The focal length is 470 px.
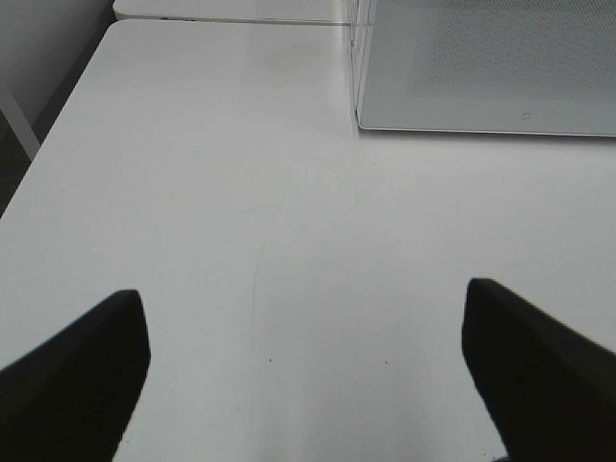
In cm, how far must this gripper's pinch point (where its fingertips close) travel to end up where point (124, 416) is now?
4.5

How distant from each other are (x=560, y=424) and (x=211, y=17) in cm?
74.3

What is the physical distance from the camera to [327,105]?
58.7 cm

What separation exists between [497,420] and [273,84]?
555 mm

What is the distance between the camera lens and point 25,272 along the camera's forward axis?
424 mm

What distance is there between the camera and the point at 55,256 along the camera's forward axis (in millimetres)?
436

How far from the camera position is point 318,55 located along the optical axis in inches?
25.95

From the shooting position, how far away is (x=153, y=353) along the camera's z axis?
1.236 feet

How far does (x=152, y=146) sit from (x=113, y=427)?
0.466 metres

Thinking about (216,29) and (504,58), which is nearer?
(504,58)

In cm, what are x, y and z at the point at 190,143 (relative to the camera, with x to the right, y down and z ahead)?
(-13.1, -7.5, 53.8)

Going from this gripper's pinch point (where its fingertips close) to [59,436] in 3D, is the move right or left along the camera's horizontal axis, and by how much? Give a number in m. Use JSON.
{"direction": "left", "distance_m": 0.041}

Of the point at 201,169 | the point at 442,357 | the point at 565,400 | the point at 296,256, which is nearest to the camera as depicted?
the point at 565,400

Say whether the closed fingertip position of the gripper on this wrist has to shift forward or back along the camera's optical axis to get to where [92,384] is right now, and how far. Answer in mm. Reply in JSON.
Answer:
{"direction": "back", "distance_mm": 28}

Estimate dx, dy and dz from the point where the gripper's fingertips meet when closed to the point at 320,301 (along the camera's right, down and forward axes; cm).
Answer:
(1.3, 4.7, 28.6)

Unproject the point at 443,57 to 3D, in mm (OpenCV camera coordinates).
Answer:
(135, -150, 470)

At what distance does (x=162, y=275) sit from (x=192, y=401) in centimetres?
11.7

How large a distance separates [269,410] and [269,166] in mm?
255

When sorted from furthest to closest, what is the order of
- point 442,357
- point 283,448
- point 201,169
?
point 201,169 → point 442,357 → point 283,448

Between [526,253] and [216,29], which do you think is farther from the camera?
[216,29]

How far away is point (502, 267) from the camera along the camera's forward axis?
1.424 feet

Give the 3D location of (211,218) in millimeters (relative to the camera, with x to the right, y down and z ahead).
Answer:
(-93, 9, 466)

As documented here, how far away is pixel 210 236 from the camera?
452 mm

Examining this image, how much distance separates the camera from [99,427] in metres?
0.096

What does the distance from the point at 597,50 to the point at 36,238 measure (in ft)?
1.842

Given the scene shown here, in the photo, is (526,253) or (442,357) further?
(526,253)

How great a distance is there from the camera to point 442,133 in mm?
554
